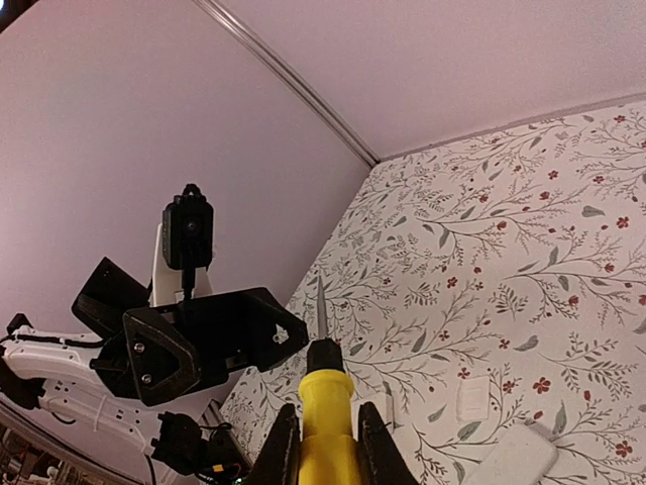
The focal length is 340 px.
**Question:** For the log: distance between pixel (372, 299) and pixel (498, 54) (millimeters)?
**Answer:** The distance is about 461 millimeters.

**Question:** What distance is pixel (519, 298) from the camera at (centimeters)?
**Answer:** I'd estimate 34.1 centimeters.

